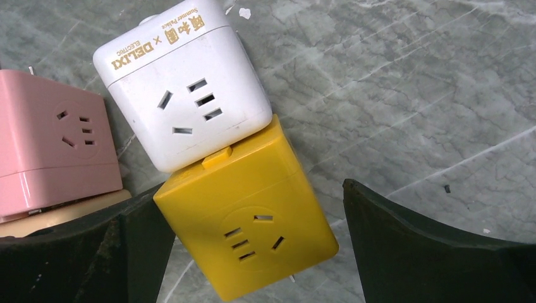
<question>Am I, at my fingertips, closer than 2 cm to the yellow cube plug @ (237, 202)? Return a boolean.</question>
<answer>False</answer>
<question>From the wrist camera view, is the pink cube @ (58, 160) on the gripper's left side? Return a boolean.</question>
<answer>True</answer>
